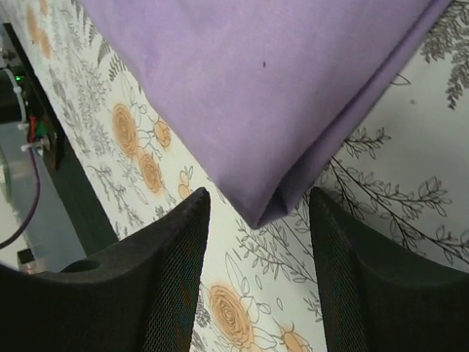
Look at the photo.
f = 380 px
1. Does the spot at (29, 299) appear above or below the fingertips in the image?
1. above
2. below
2.
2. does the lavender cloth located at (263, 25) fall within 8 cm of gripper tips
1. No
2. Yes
2.
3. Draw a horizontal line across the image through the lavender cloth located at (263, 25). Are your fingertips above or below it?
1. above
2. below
2.
